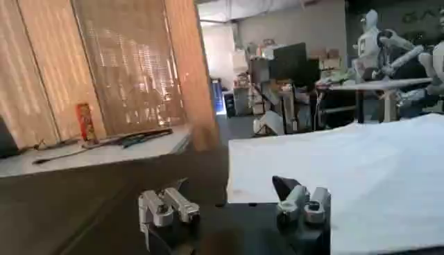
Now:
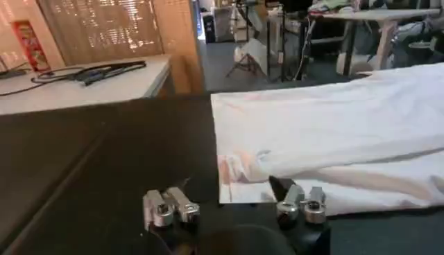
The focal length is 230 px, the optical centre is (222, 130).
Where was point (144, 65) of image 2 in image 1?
[171, 132]
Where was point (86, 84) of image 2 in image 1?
[124, 147]
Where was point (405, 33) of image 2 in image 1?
[409, 99]
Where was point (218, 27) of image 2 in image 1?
[238, 103]
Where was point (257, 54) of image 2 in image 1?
[274, 124]
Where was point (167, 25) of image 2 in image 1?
[191, 102]
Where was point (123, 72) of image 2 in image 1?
[153, 137]
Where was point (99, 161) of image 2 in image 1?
[134, 192]
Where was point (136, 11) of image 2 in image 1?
[166, 93]
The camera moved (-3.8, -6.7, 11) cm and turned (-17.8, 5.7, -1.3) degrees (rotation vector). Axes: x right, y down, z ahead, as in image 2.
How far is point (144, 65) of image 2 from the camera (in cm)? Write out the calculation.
Match in image 1: (171, 132)
Lens distortion: small
Without the rotation = (171, 132) rotated by (17.8, -5.7, 1.3) degrees = (144, 56)
Disparity in y = 56 - 65 = -9 px, too small to triangulate
Depth ~ 88.2 cm
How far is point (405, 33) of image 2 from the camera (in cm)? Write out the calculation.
Match in image 1: (409, 99)
Lens distortion: small
Without the rotation = (409, 99) rotated by (17.8, -5.7, 1.3) degrees = (389, 30)
Disparity in x = 389 - 405 = -16 px
Pixels from centre = 389 - 222 = 167 px
Depth = (focal length * move right - pixels from centre * move ahead) / disparity = (230 * (-3.8) - 167 * 11) / (-16) = (-874 - 1837) / (-16) = -2711 / (-16) = 169.4 cm
